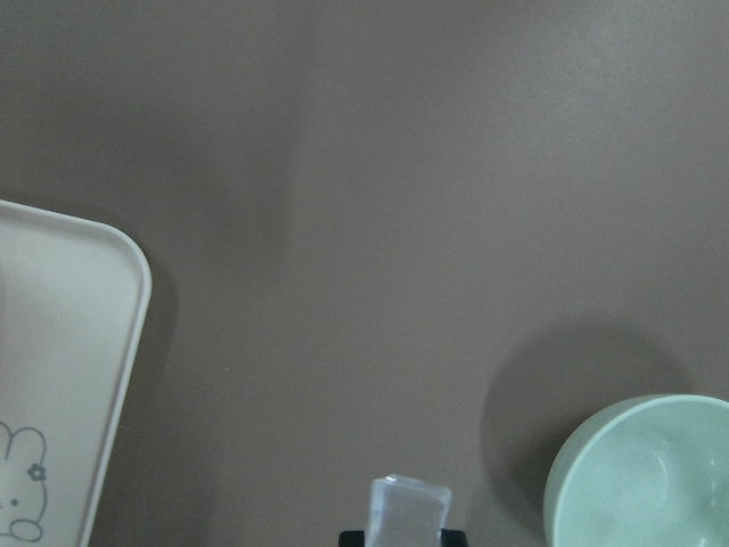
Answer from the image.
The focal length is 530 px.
camera to the spot at pixel (547, 401) distance pls
A: 0.69 meters B: 3.35 meters C: 0.32 meters D: 1.52 meters
Answer: C
How far away does the spot at pixel (568, 143) sit from the point where this was shot?
A: 0.15 meters B: 0.32 meters C: 0.22 meters D: 0.46 meters
Answer: B
Guess how far the spot at pixel (127, 70) is from the lens.
A: 1.01 meters B: 0.30 meters C: 0.55 meters
Answer: B
Distance of the spot at pixel (588, 389) from the lens?
A: 0.53 meters B: 0.89 meters C: 1.50 meters D: 0.32 meters
Answer: D
Range to the spot at pixel (111, 120)?
A: 0.30 meters B: 0.16 meters
Answer: A
